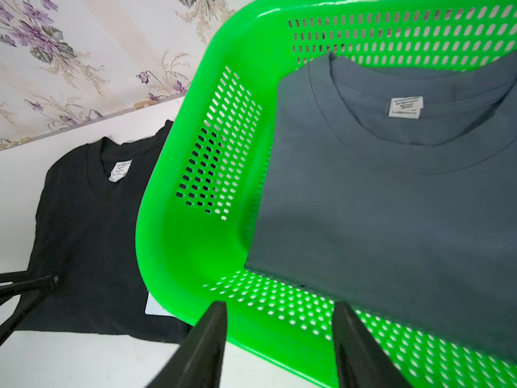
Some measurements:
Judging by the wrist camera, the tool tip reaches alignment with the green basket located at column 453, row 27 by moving up.
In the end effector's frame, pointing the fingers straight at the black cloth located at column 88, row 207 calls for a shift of 256 mm to the left and 75 mm down.
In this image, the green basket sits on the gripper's right.
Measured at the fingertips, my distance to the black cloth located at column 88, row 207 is 331 mm.
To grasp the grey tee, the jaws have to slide right.
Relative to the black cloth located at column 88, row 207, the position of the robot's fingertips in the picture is lower.
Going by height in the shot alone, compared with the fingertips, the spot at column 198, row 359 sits lower.
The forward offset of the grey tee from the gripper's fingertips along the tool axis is 92 mm.
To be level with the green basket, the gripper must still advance 159 mm.
